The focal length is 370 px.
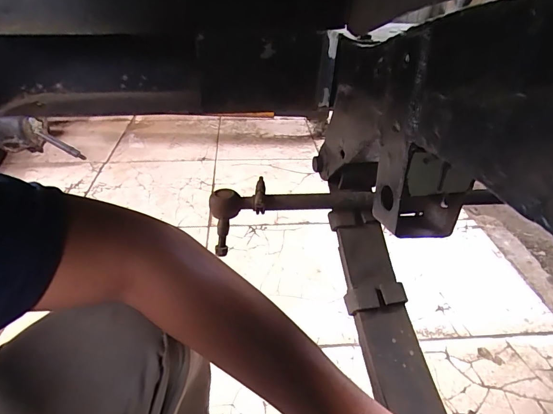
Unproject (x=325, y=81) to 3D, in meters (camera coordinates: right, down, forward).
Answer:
(0.060, -0.154, 0.450)

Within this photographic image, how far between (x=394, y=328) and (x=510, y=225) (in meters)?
0.888

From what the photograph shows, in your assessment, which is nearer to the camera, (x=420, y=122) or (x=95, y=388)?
(x=95, y=388)

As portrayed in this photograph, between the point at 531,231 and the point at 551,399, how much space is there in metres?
0.537

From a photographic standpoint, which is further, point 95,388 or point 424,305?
point 424,305

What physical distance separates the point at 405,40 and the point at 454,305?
72.5 cm

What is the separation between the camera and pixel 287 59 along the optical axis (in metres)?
0.442

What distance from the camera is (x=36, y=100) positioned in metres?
0.463

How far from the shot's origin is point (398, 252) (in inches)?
39.65

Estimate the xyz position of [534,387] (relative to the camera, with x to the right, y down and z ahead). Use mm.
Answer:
(489, 344, 694)

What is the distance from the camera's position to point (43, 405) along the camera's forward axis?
22.3cm

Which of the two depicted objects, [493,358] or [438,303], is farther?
[438,303]

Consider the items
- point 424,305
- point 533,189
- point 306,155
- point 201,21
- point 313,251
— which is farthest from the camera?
point 306,155

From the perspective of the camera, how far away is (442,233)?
355 mm

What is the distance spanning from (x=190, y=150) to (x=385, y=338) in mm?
1165

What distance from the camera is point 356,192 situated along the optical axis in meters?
0.493

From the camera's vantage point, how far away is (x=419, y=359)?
0.420 metres

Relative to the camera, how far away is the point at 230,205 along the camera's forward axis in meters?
0.481

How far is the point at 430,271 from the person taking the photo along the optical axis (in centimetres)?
94.4

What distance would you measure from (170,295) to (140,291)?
1.9 cm

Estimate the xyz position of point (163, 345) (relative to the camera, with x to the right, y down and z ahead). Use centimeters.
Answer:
(-7.7, 9.5, 24.9)

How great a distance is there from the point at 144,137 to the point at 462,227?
1239mm

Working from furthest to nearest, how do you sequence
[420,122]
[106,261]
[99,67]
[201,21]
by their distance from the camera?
[99,67], [201,21], [420,122], [106,261]
